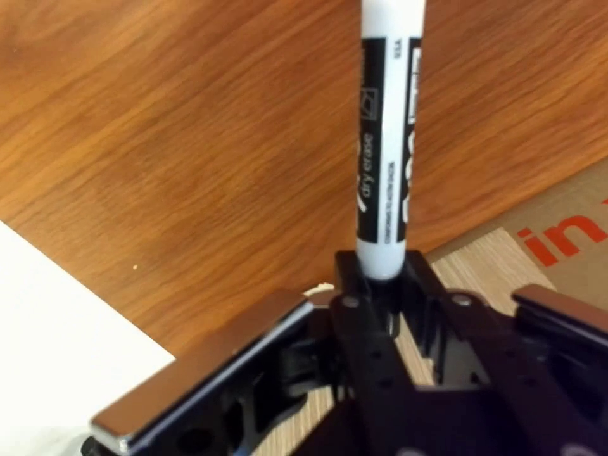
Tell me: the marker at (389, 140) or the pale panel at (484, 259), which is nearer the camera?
The marker.
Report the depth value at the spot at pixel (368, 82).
Approx. 127 millimetres.
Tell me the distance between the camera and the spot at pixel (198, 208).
Approx. 242 millimetres.
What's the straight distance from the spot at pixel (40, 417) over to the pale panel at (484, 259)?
Approx. 316 millimetres.
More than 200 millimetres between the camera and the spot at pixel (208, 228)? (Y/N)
Y.
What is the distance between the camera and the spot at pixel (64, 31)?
Approx. 190 millimetres.
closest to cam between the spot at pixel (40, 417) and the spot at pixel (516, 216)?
The spot at pixel (516, 216).
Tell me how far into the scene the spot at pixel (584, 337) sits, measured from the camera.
Approx. 109 millimetres.
